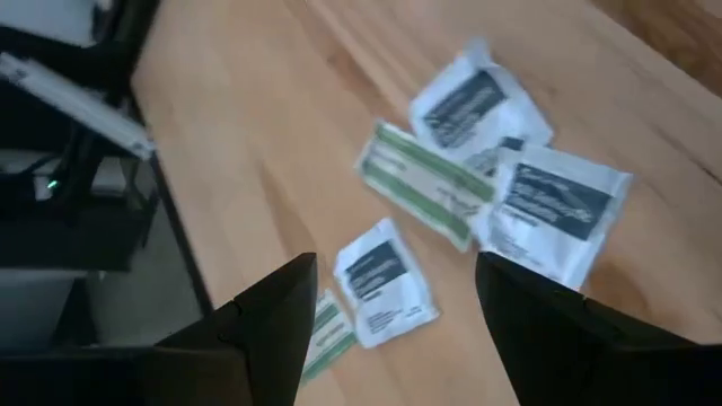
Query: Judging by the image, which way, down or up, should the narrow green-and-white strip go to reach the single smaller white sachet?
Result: down
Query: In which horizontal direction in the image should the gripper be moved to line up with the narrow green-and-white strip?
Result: right
